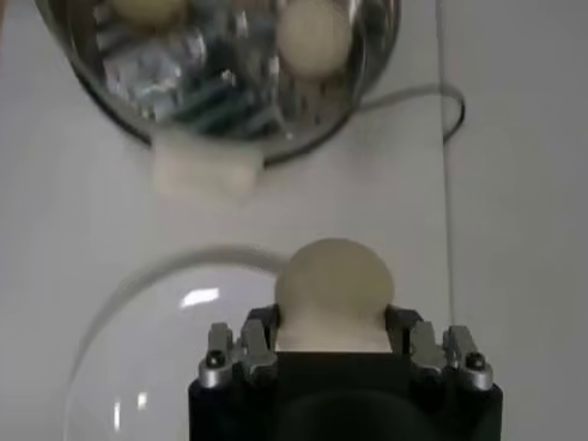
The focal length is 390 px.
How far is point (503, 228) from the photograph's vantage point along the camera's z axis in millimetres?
569

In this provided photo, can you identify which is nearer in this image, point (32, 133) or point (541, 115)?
point (32, 133)

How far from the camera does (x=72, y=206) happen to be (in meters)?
0.466

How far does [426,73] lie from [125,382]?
582mm

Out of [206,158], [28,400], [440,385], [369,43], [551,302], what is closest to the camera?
[440,385]

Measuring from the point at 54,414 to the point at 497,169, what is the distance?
65.4 cm

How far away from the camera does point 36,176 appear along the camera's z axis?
464 millimetres

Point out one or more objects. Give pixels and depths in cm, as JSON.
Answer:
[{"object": "baozi", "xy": [333, 289], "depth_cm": 23.8}]

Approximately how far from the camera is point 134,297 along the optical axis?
0.442m

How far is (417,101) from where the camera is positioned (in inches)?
22.87

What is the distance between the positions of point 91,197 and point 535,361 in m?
0.635

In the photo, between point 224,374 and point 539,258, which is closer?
point 224,374

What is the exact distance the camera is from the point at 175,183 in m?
0.301

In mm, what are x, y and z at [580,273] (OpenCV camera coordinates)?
(445, 83, 583)

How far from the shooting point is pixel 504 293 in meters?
0.551

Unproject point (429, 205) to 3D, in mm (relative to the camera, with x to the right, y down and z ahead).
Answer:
(195, -22, 555)

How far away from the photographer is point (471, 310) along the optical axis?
0.534 m

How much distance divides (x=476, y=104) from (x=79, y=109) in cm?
55.6
